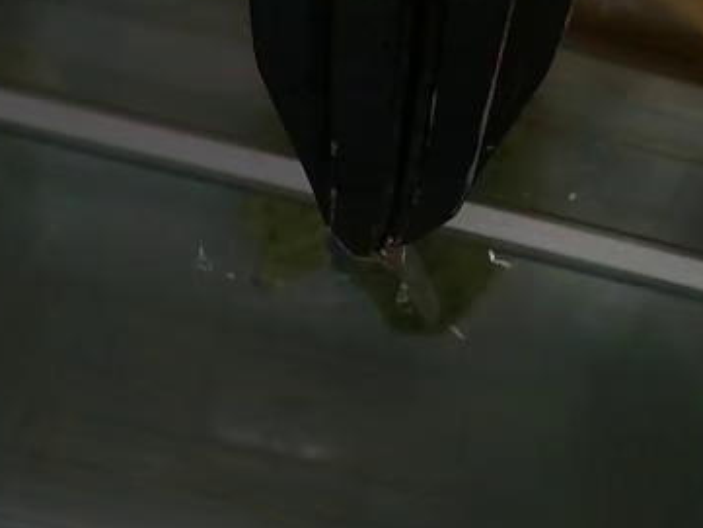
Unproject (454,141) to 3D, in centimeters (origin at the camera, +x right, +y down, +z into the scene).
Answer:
(1.1, -1.3, 8.3)

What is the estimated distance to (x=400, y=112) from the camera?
0.080m

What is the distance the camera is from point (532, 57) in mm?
77

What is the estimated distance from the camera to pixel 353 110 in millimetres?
80

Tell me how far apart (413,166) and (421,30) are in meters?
0.017

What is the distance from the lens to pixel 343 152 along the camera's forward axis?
8.4 cm

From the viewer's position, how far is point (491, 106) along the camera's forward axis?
8.0 centimetres

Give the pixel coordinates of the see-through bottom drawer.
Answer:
[335,417]

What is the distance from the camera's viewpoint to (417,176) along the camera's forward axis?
0.087 metres

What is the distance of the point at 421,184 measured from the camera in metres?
0.088

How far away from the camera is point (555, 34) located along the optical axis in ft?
0.252

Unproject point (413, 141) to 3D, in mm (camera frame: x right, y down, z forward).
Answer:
(6, -13, 83)
